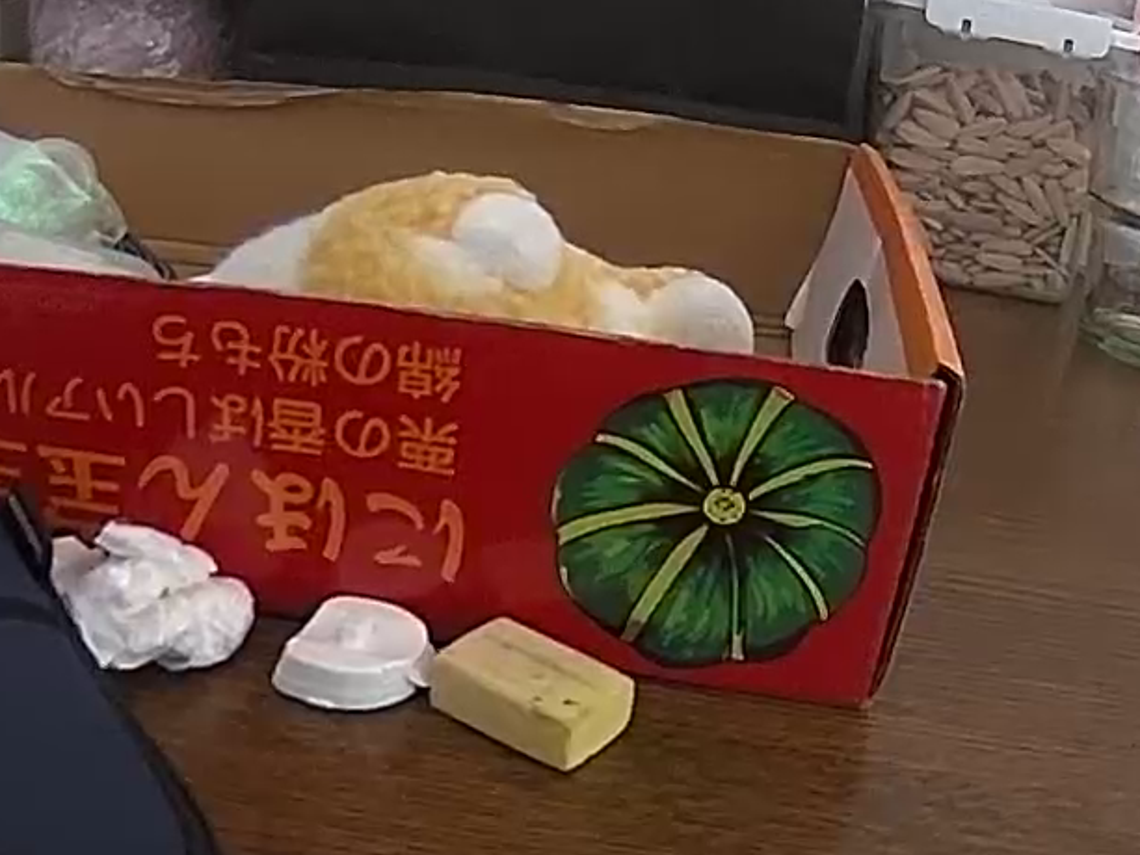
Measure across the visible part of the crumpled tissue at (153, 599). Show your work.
Actual span ≈ 2.5 cm
Edge pixels: (153, 528), (153, 668)
Span in pixels = 668 - 528 = 140 px
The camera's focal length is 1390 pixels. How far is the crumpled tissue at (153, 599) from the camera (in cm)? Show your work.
Depth = focal length * actual span / span in pixels = 1390 * 2.5 / 140 = 24.8 cm
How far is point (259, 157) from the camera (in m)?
0.451
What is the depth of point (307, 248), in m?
0.266
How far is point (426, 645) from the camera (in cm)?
25.3
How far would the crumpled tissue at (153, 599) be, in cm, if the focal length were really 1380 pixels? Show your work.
Depth = focal length * actual span / span in pixels = 1380 * 2.5 / 140 = 24.6 cm
